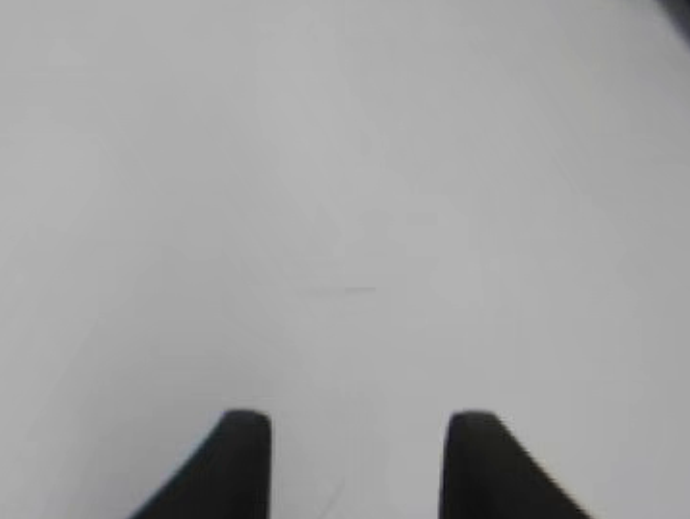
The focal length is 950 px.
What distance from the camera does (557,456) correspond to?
0.367 metres

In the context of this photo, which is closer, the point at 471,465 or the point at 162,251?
the point at 471,465

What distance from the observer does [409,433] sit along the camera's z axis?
374mm

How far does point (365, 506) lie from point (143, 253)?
0.502ft

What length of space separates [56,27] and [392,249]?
0.755ft

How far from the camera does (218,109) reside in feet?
1.564

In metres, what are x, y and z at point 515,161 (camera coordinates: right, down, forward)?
(0.082, -0.047, 0.454)

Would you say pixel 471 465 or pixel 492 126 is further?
pixel 492 126

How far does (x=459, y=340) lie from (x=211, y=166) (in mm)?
148

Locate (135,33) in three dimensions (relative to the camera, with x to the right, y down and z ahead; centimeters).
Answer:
(-11.2, -12.1, 50.9)

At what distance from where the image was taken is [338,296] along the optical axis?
16.19 inches

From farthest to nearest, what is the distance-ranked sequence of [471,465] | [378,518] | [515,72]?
[515,72] → [378,518] → [471,465]

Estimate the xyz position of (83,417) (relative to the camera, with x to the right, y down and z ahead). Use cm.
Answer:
(-10.4, 6.3, 38.0)

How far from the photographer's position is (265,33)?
508 millimetres

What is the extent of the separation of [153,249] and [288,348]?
81 millimetres

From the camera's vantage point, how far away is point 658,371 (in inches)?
15.28

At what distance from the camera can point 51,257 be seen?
425 mm

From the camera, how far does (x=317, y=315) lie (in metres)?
0.406

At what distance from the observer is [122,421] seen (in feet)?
1.243

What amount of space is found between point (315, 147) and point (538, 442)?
17.9 cm

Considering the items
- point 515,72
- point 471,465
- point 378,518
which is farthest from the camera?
point 515,72

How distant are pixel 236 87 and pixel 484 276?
16.6cm
